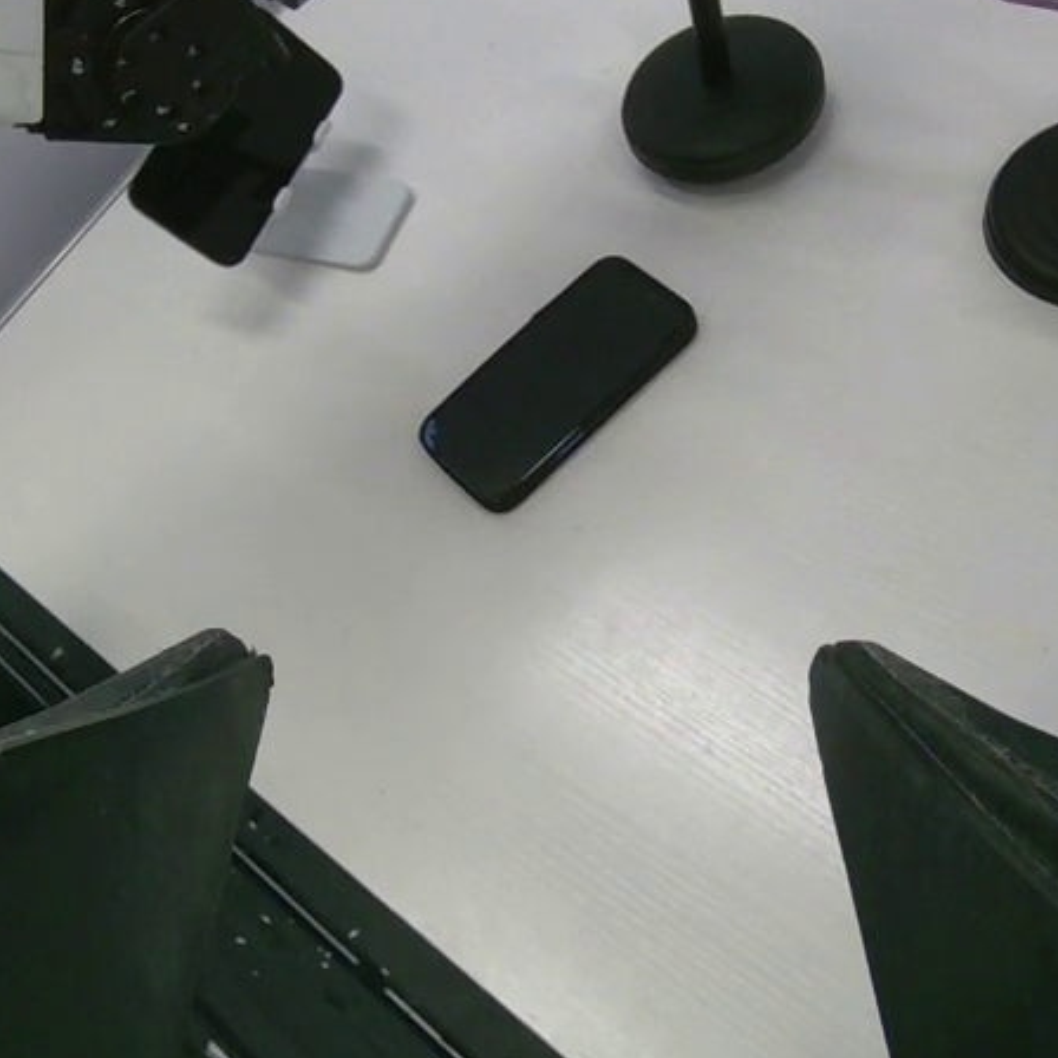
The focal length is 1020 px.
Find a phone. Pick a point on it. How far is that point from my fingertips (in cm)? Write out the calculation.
Where the fingertips would meet: pixel (534, 654), depth: about 14.9 cm
Phone: pixel (541, 393), depth: about 53.2 cm
Forward = object depth - fingertip depth = 53.2 - 14.9 = 38.3 cm
Right of the fingertips: about -0.3 cm
Down from the fingertips: about -8.9 cm
Distance = sqrt(forward^2 + right^2 + down^2) = sqrt(38.3^2 + (-0.3)^2 + (-8.9)^2) = 39.3 cm
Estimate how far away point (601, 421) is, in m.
0.521
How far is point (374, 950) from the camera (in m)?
0.448
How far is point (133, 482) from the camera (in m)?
0.604
